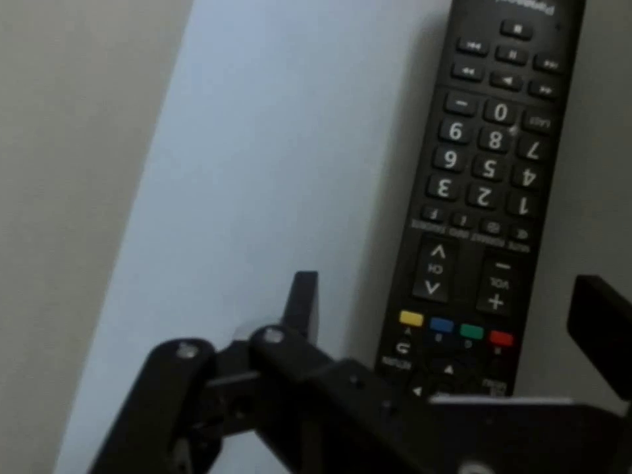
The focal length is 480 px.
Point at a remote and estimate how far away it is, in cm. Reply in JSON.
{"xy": [453, 326], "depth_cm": 16.5}
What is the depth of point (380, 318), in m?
0.194
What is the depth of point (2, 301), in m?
0.184
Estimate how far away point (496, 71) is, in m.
0.174
